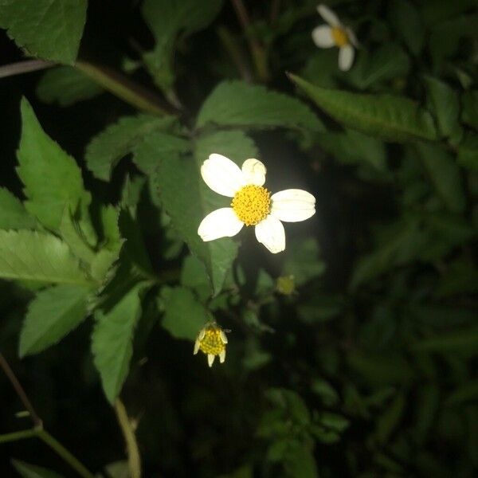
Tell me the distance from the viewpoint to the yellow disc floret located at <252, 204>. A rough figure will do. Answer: 8 in.
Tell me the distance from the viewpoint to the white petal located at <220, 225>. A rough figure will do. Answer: 7 in.
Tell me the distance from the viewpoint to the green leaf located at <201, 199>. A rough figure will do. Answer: 8 in.
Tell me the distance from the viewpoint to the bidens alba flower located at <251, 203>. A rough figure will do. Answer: 8 in.
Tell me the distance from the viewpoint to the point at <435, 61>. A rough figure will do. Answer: 10 in.
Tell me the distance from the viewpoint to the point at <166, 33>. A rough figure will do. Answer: 9 in.
